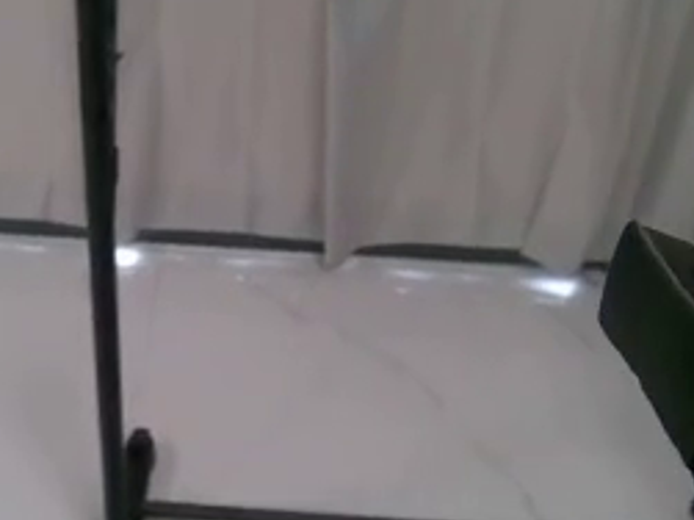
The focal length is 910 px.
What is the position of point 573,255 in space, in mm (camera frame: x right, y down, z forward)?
(387, -5, 1648)

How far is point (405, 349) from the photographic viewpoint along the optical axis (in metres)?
1.43

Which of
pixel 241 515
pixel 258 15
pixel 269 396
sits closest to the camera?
pixel 241 515

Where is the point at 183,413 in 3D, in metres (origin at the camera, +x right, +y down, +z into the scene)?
(-0.226, 0.214, 1.220)

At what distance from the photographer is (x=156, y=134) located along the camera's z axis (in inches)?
60.42

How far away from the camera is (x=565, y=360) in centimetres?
145.7

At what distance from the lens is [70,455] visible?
1.12 meters

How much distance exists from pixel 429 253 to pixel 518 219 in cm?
16.4

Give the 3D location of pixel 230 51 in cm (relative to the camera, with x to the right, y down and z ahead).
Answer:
(-19.4, -34.5, 148.2)

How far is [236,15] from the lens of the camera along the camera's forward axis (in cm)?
145.4

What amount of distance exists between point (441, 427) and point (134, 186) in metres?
0.67

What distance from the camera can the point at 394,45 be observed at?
150.8 centimetres

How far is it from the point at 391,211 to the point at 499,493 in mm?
609

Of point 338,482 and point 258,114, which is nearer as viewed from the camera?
point 338,482

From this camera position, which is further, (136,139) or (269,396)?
(136,139)

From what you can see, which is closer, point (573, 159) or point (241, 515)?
point (241, 515)

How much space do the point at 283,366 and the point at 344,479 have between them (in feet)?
0.80

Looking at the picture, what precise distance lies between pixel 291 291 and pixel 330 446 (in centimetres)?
37.7

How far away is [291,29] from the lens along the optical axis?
57.98 inches

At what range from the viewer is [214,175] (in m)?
1.58

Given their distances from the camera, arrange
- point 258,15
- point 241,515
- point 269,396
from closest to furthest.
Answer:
1. point 241,515
2. point 269,396
3. point 258,15

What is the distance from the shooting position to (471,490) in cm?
117.9

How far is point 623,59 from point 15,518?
1.15 metres
